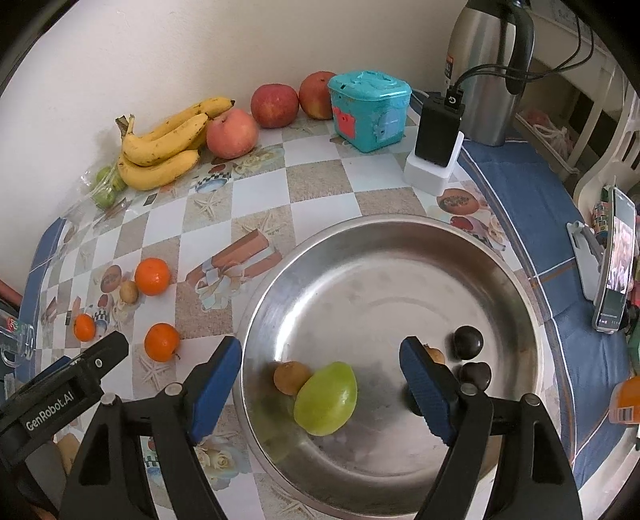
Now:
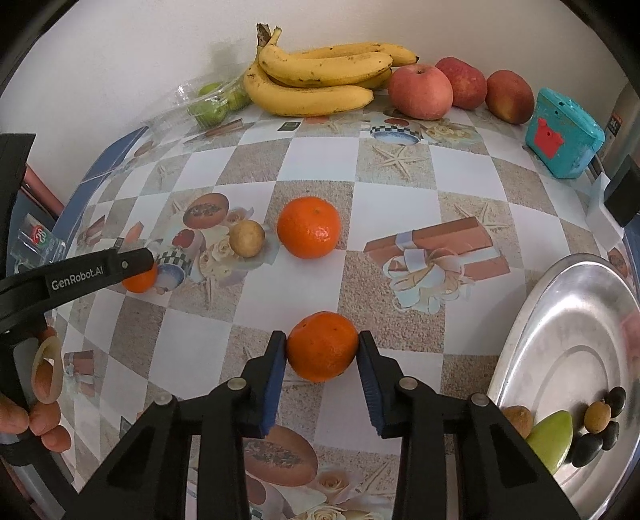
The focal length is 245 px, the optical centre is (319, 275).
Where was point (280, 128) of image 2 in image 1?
[145, 203]
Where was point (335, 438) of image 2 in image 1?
hidden
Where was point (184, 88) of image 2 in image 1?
[85, 176]
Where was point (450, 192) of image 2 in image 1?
[241, 216]
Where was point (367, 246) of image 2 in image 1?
[187, 277]
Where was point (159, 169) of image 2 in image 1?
[81, 253]
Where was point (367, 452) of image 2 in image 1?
hidden
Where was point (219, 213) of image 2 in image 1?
[118, 278]
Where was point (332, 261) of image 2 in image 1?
[170, 291]
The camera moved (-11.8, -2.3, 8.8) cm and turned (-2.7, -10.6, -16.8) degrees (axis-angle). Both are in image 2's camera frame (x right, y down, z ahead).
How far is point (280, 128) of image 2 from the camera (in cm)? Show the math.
In image 1: (145, 203)
Lens distortion: too large to triangulate
Estimated depth ≈ 23.5 cm
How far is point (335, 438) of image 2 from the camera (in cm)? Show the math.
In image 1: hidden, so can't triangulate
Estimated depth ≈ 11.4 cm
